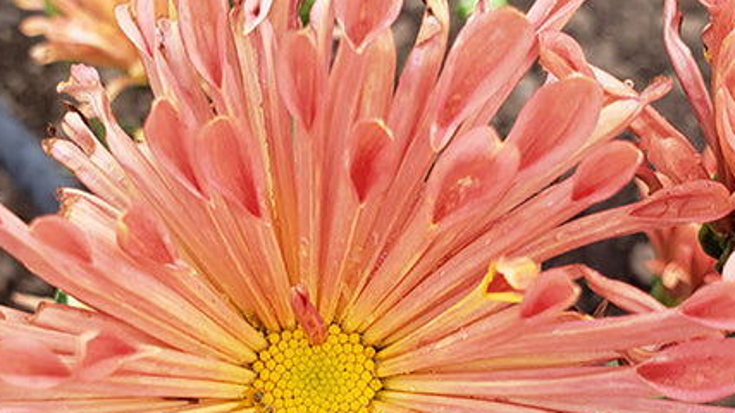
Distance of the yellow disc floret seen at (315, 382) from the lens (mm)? about 163 millimeters
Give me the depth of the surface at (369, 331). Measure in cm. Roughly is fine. about 17 centimeters
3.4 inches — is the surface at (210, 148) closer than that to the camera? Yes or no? no
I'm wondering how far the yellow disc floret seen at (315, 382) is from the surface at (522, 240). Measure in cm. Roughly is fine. about 3 centimeters
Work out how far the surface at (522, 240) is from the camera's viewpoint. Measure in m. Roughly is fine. about 0.15 meters
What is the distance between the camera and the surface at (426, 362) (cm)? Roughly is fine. about 16 centimeters
